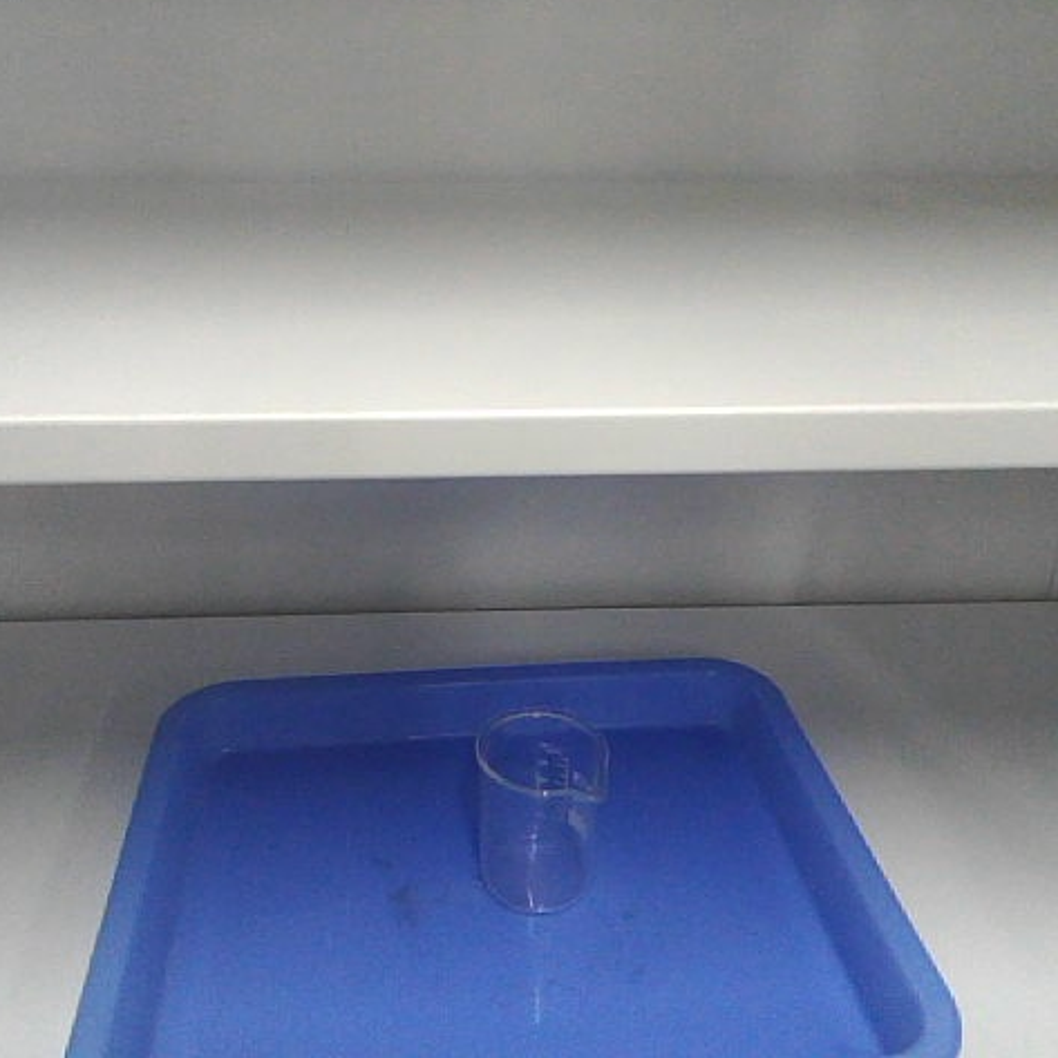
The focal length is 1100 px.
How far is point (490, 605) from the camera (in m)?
0.74
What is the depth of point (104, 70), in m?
0.59
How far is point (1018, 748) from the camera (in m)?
0.61
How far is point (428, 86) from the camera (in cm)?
60.3
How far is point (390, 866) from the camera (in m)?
0.52
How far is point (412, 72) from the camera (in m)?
0.60
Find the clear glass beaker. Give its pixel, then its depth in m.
(535, 828), 0.531 m
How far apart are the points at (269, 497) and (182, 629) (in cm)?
10.3
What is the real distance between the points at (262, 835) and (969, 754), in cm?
38.1
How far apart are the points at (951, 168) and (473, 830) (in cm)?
45.9
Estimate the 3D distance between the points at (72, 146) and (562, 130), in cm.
27.2
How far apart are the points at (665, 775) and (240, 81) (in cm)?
43.7
